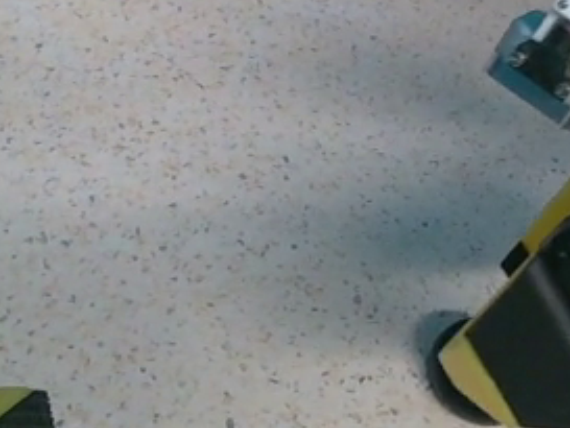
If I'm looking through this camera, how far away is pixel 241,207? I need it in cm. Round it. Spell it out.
forty centimetres
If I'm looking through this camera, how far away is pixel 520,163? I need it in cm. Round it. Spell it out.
forty-seven centimetres
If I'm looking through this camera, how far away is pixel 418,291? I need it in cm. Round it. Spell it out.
forty centimetres
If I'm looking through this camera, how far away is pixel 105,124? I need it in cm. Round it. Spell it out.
forty-one centimetres
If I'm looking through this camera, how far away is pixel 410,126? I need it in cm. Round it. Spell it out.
forty-six centimetres
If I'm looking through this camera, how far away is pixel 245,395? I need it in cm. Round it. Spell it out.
thirty-five centimetres
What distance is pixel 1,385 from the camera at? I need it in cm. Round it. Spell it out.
thirty-three centimetres
